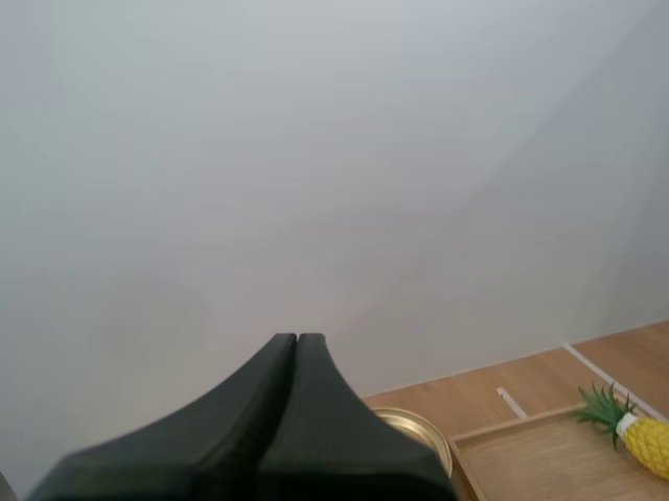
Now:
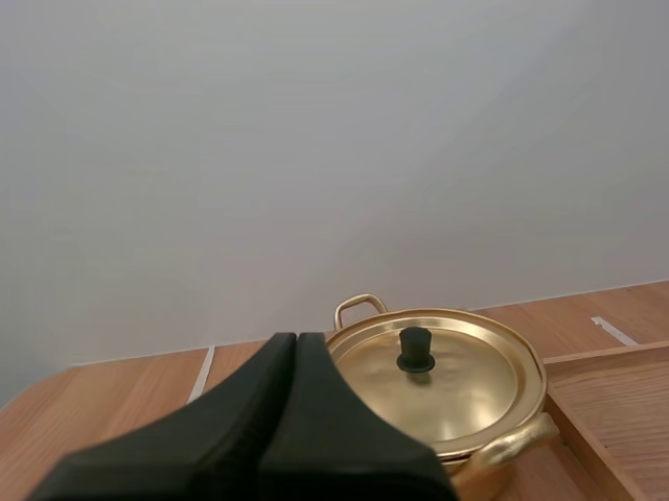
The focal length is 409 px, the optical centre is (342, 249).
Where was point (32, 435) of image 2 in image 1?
out of view
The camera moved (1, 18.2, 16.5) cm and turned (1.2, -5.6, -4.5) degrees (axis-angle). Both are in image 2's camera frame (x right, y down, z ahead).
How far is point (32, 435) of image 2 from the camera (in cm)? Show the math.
Same point in image 1: out of view, so can't triangulate
Depth ≈ 38.9 cm
